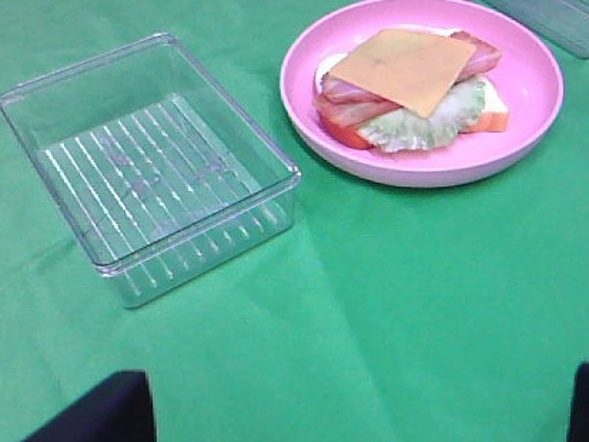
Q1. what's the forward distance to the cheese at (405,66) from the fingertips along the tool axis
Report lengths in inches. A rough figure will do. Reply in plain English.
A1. Roughly 17 inches ahead of the tips.

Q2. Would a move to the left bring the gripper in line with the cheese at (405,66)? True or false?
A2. false

